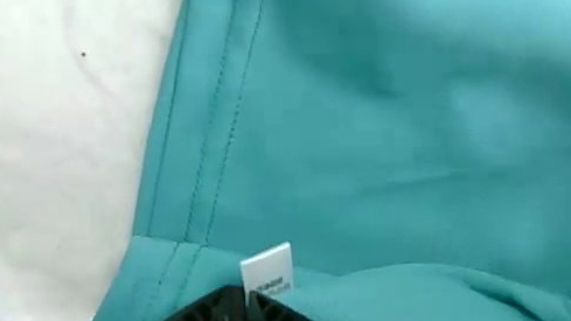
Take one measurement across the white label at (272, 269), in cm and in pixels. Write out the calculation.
True size: about 1.7 cm
Opposite edges: (240, 277), (293, 265)
Size in the image = sqrt((293 - 240)^2 + (277 - 265)^2) = 54 px
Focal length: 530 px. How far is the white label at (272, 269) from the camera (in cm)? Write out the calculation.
Depth = focal length * true size / size in the image = 530 * 1.7 / 54 = 16.7 cm
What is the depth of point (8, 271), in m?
0.180
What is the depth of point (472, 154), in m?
0.152
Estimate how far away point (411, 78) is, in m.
0.145
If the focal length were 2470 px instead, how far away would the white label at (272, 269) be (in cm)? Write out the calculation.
Depth = focal length * true size / size in the image = 2470 * 1.7 / 54 = 77.8 cm
